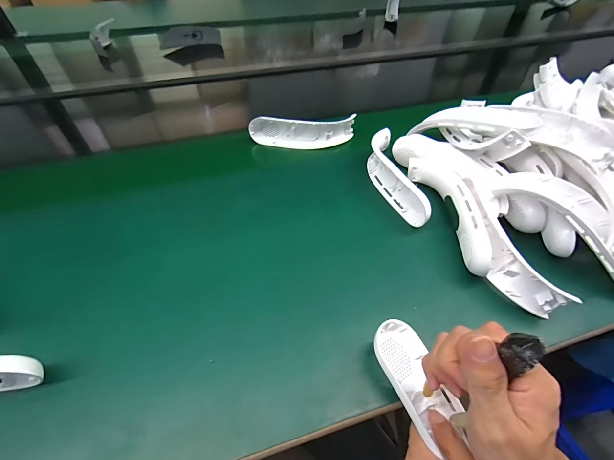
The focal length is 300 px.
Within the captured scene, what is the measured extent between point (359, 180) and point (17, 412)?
488mm

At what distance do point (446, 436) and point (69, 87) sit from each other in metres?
1.53

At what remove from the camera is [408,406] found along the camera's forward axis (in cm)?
25.9

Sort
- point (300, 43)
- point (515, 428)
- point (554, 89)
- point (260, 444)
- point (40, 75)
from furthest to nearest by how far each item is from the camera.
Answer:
1. point (300, 43)
2. point (40, 75)
3. point (554, 89)
4. point (260, 444)
5. point (515, 428)

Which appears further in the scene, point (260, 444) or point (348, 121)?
point (348, 121)

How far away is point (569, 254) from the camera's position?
14.67 inches

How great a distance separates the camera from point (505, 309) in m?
0.35

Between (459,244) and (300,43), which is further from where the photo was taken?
(300,43)

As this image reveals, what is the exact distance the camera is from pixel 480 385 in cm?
18.1

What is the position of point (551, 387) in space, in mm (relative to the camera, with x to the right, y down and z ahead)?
(146, 95, 179)

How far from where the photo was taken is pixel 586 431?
96.0cm

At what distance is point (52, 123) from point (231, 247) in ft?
3.81

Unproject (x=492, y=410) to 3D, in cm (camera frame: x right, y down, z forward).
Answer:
(11.1, 10.8, 17.9)

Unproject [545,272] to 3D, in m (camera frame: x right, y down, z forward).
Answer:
(0.325, 0.058, 0.408)

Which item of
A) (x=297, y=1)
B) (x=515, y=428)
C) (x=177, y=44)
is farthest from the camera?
(x=297, y=1)

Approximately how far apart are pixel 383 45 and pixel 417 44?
0.643 ft

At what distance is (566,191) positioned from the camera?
0.38 metres

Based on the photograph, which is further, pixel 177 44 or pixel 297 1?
pixel 297 1

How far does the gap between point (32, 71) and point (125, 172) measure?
87.1cm

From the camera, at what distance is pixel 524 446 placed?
174 millimetres

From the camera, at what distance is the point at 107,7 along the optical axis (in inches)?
46.78

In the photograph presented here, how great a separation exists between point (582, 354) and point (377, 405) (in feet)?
2.09

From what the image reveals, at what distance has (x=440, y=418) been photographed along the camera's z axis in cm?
27.2
